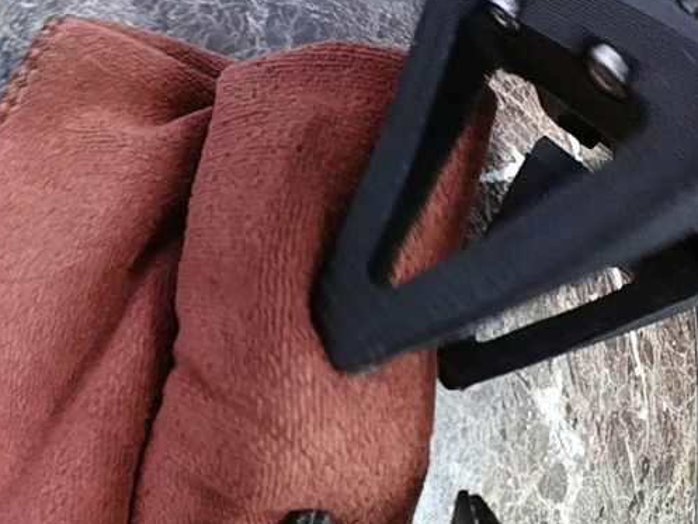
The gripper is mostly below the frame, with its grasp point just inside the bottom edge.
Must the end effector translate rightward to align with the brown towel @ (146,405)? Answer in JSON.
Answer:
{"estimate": false}
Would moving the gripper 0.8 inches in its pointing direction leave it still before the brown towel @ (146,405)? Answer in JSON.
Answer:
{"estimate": false}
